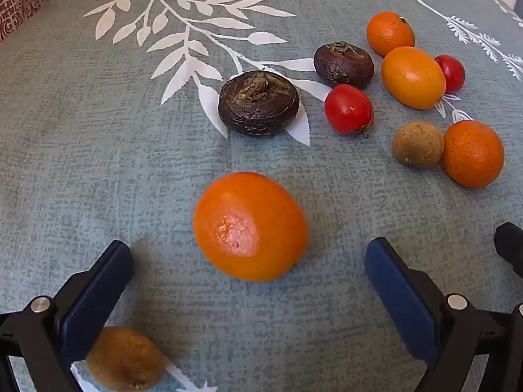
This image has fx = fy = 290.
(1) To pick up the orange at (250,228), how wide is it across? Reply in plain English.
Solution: Side to side, the width of the orange at (250,228) is about 39 mm.
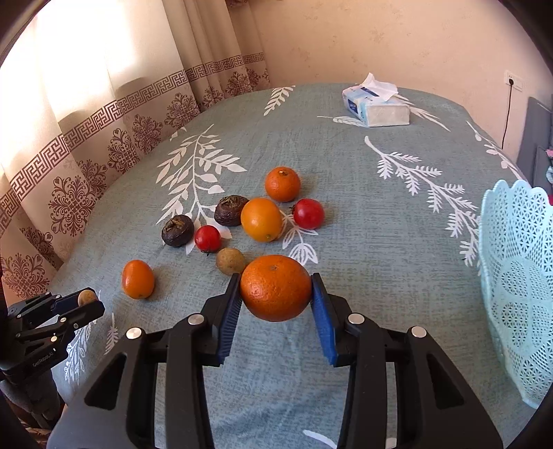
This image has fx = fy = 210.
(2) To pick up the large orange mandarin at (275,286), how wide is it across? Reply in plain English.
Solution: Side to side, the width of the large orange mandarin at (275,286) is about 38 mm.
